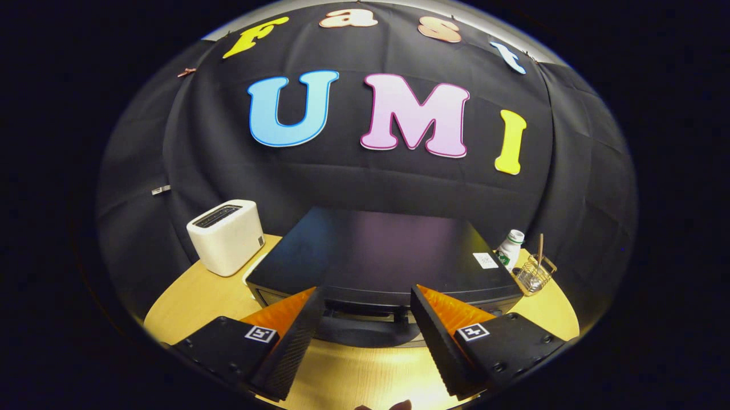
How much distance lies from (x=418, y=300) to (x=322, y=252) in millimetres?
144

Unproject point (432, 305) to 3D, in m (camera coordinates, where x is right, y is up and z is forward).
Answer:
(0.043, -0.073, 0.108)

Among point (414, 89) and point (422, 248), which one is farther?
point (414, 89)

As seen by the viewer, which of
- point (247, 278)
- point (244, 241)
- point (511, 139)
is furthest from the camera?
point (511, 139)

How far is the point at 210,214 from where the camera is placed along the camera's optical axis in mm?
362

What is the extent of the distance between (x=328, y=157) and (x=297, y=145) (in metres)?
0.120

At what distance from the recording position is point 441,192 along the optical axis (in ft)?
2.106

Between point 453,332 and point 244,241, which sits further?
point 244,241

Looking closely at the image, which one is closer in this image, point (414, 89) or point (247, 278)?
point (247, 278)

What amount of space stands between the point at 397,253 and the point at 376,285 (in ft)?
0.217

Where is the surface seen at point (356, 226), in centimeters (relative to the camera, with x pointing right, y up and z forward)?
(-2.2, -2.5, 29.4)

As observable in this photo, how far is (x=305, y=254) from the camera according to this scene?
0.218m

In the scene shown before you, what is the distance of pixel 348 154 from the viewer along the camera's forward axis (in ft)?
1.906

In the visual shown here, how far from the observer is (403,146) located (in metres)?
0.574

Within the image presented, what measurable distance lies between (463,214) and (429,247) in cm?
52.4

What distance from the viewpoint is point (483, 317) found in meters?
0.078

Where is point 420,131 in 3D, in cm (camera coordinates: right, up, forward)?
(16.6, 30.7, 55.1)

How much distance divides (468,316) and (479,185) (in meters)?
0.685

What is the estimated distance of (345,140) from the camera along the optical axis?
1.838 ft

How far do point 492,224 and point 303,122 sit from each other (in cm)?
88.7

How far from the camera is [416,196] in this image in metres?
0.646

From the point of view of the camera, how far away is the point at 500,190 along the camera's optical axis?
0.641m

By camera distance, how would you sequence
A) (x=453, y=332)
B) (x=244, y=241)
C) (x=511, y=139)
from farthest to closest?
1. (x=511, y=139)
2. (x=244, y=241)
3. (x=453, y=332)
